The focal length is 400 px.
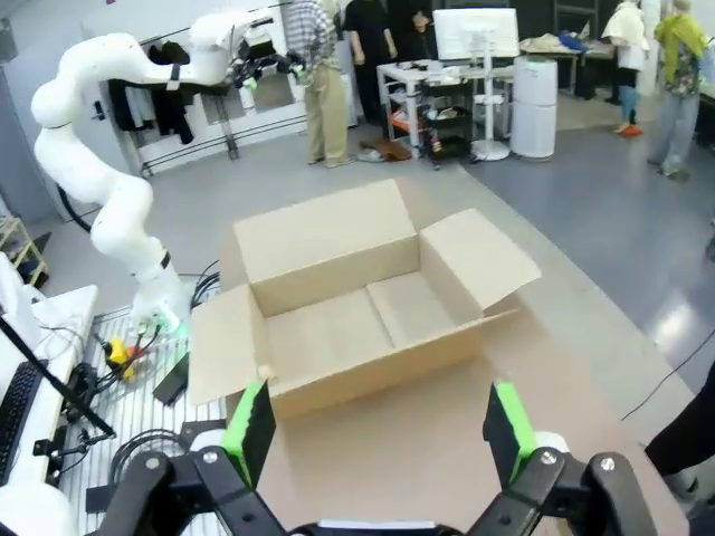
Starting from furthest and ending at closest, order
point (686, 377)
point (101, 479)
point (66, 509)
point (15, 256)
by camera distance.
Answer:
point (15, 256)
point (686, 377)
point (101, 479)
point (66, 509)

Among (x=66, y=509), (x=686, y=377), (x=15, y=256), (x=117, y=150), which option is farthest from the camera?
(x=117, y=150)

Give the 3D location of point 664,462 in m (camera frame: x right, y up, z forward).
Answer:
(0.971, -0.586, 0.896)

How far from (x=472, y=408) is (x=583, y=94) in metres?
5.42

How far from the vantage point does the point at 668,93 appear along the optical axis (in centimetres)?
238.6

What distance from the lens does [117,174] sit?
0.82 meters

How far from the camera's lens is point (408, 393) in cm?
62.4

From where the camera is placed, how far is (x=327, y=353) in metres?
0.71

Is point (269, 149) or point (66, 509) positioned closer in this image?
point (66, 509)

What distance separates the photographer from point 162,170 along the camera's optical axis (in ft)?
13.00

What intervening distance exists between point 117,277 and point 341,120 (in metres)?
2.15

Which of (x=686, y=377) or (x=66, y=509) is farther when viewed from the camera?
(x=686, y=377)

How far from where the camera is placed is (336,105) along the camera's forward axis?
2995mm

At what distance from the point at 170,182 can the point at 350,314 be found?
369.3cm

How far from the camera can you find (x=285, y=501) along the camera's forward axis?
0.51m

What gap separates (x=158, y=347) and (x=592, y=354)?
175.2cm

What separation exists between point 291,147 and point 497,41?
2237 mm

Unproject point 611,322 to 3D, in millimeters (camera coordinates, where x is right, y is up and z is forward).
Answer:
(1273, -221, 1718)

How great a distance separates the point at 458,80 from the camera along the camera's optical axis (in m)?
2.71

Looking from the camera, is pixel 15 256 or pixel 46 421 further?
pixel 15 256

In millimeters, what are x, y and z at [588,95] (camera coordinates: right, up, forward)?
(3098, 2464, 4355)

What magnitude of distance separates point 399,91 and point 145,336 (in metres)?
3.14

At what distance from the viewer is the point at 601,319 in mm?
1743
